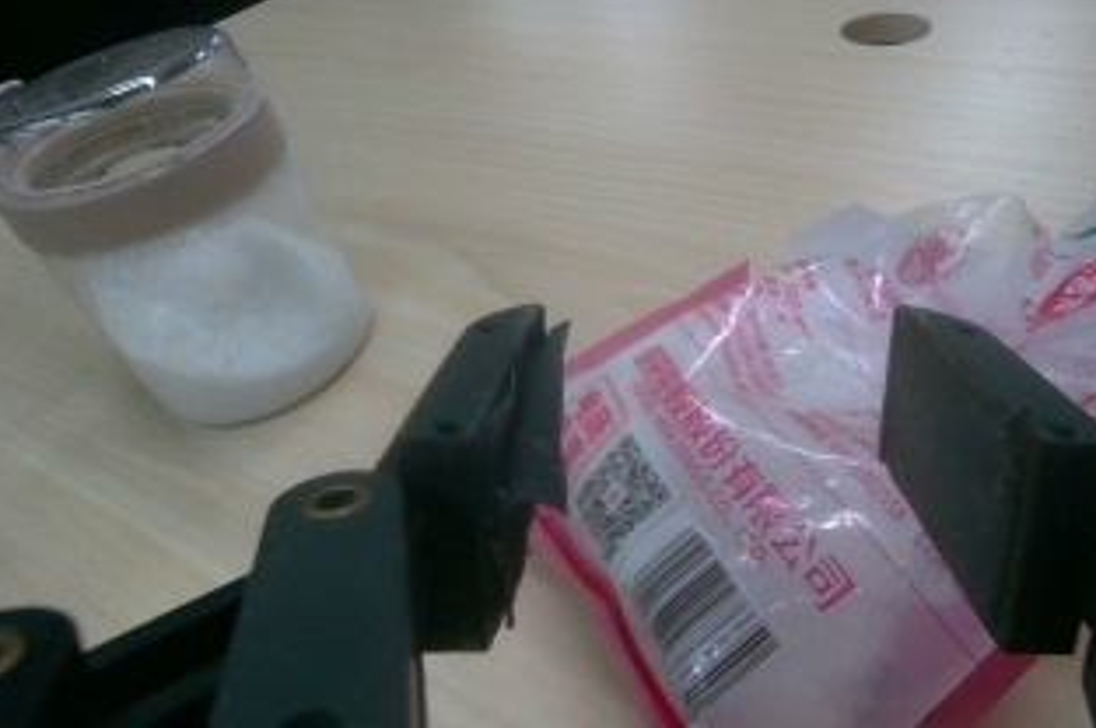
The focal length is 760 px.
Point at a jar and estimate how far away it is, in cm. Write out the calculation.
Position in the image: (131, 159)
Endpoints: (80, 60), (269, 412)
Apparent size = sqrt((269 - 80)^2 + (412 - 60)^2) = 400 px
Physical size: about 12.4 cm
Distance = focal length * physical size / apparent size = 760 * 12.4 / 400 = 23.6 cm
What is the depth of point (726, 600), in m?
0.137
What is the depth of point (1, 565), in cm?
23.0
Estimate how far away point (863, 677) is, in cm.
12.6
